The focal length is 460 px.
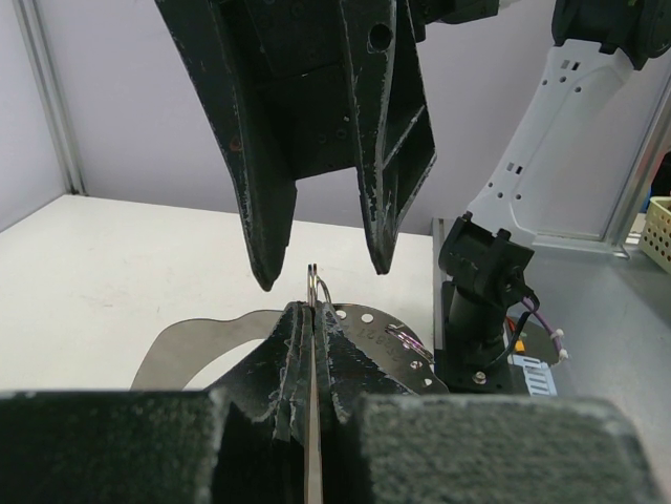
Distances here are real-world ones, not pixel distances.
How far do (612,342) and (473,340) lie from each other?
0.184 meters

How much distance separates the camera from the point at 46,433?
0.102 feet

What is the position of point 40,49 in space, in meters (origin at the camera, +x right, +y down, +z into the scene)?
(-0.525, -0.359, 0.783)

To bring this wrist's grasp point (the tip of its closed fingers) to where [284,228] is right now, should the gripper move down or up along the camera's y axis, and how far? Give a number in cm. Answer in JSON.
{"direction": "up", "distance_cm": 3.0}

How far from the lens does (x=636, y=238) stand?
798 millimetres

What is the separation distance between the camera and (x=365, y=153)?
0.529 feet

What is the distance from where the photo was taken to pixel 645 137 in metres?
0.712

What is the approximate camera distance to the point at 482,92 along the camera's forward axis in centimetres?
71.5

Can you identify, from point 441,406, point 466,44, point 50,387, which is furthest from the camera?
point 466,44

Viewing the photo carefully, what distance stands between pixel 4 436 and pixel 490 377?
52.2 cm

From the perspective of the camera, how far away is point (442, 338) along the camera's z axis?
55.2cm

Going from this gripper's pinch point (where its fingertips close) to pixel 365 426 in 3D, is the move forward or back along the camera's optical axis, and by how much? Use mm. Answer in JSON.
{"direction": "back", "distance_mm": 115}

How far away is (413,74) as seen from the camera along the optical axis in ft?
0.619

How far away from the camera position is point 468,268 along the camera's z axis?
484mm

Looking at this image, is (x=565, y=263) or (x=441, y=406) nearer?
(x=441, y=406)

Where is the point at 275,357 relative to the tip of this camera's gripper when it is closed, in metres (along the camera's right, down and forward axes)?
(-0.005, 0.002, -0.055)

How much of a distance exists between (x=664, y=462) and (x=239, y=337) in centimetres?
43.7

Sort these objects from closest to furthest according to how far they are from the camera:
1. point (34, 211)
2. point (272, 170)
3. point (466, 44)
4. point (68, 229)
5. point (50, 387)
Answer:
point (272, 170) < point (50, 387) < point (466, 44) < point (68, 229) < point (34, 211)

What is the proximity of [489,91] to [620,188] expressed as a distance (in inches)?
10.70

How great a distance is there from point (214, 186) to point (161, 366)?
1.553 feet

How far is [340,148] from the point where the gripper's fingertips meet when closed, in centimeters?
9.0

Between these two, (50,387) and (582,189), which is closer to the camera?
(50,387)

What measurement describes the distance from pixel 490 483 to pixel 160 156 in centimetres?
92.2

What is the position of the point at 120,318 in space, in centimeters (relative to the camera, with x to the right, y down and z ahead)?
(-26.9, 8.3, 55.4)

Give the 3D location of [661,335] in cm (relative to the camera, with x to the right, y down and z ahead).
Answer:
(41.0, 10.5, 58.1)

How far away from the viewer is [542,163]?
44.6 centimetres

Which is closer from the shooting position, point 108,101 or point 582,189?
point 582,189
